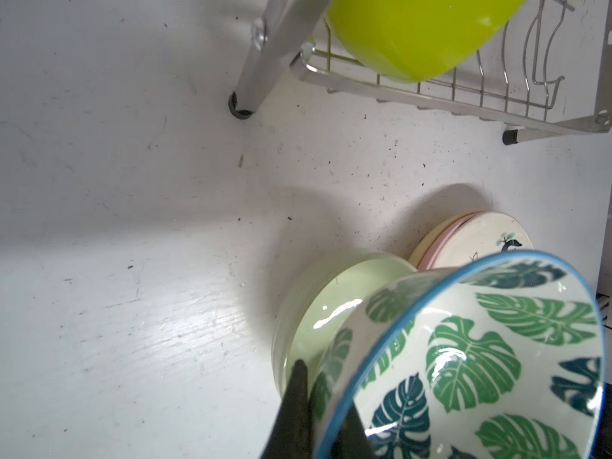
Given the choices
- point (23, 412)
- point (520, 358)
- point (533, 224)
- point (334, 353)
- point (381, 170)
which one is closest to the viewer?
point (334, 353)

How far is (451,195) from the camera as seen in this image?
0.875 ft

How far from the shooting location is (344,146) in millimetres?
203

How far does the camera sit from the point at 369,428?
0.384ft

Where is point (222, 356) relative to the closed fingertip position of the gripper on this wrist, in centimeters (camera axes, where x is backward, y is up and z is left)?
(-9.3, -3.6, 6.2)

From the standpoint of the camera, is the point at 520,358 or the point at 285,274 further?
the point at 285,274

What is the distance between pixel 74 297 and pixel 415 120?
274 millimetres

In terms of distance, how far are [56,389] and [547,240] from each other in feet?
1.82

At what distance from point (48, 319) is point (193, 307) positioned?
71 mm

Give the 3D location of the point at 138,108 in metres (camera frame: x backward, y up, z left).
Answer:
(-0.145, 0.063, 0.093)

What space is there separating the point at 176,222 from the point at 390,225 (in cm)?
17.5

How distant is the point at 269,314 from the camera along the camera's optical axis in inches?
7.81

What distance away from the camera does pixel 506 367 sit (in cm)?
11.5

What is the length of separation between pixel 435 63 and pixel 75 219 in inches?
7.42

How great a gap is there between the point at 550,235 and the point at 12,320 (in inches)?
22.66

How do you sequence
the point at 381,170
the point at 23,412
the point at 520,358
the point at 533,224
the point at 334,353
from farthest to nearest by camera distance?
the point at 533,224 > the point at 381,170 > the point at 23,412 > the point at 520,358 > the point at 334,353

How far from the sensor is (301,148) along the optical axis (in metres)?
0.19

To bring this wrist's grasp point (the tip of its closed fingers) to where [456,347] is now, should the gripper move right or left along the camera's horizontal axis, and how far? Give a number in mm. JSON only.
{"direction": "right", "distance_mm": 71}

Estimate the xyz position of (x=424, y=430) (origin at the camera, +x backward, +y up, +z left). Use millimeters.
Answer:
(-124, -91, -58)

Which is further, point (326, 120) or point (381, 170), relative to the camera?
point (381, 170)

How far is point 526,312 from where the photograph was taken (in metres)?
0.10

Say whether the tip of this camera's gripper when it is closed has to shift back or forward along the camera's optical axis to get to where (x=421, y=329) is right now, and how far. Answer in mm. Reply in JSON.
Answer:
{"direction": "forward", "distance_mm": 26}

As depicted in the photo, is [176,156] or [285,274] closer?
[176,156]

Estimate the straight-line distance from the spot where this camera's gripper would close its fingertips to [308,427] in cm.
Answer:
2.6

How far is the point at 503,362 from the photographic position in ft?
0.38

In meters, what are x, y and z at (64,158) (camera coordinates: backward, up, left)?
(-0.136, 0.034, 0.124)

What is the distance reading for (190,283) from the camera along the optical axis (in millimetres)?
171
